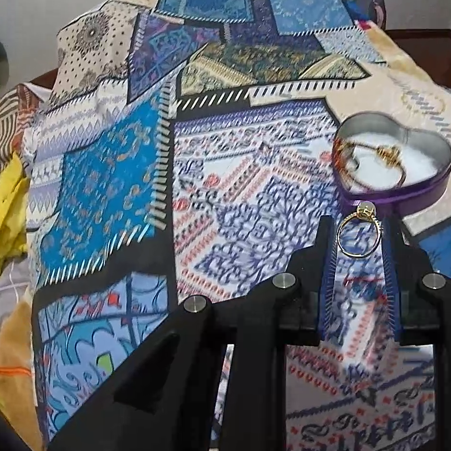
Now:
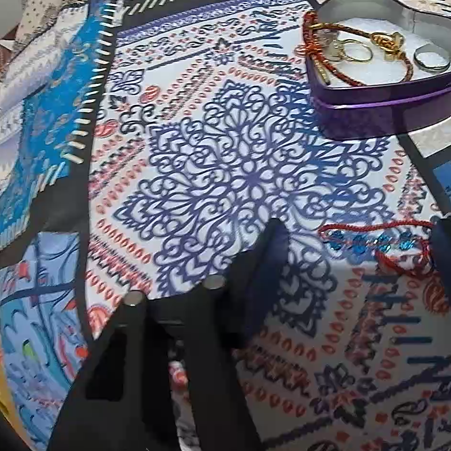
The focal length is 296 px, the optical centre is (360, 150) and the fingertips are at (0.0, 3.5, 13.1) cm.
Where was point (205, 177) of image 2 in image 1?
[264, 246]
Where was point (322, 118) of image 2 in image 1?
[345, 209]
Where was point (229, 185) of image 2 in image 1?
[282, 252]
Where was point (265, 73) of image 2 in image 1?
[300, 173]
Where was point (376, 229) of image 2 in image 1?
[381, 280]
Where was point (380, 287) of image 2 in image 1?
[385, 315]
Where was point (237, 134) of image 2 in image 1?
[285, 218]
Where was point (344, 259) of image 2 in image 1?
[361, 298]
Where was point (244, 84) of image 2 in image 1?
[286, 181]
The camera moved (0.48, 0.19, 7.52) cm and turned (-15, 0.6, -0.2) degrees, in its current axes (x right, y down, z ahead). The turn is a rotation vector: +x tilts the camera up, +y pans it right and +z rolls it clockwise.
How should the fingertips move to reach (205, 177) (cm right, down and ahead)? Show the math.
Same point in image 1: (264, 246)
Lens distortion: too large to triangulate
Depth ~ 13.0 cm
Right of the camera ~ -7.6 cm
Down from the camera ~ 1.3 cm
From the fingertips = (right, down, depth) - fingertips = (-7.6, 1.3, 13.0) - (0.0, 3.5, 13.1) = (-7.6, -2.2, -0.1) cm
Would closing now pinch that exact spot? no
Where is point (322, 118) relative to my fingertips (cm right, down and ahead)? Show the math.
Same point in image 1: (345, 209)
Lens distortion: small
Without the rotation = (345, 209) rotated by (15, -0.6, 0.2) degrees = (342, 131)
Disparity in x = 342 - 322 = 20 px
Pixels from centre = 342 - 360 = -18 px
Depth = (focal length * move right - pixels from centre * move ahead) / disparity = (296 * 0.48 - (-18) * 7.52) / 20 = (142.08 - (-135.36)) / 20 = 277.44 / 20 = 13.9 cm
Right of the camera = (x - centre x) * depth / focal length = (322 - 360) * 13.9 / 296 = -1.8 cm
Down from the camera = (y - centre y) * depth / focal length = (118 - 150) * 13.9 / 296 = -1.5 cm
From the fingertips = (right, down, depth) - fingertips = (-1.8, -1.5, 13.9) - (0.0, 3.5, 13.1) = (-1.8, -5.0, 0.8) cm
Would closing now pinch that exact spot? no
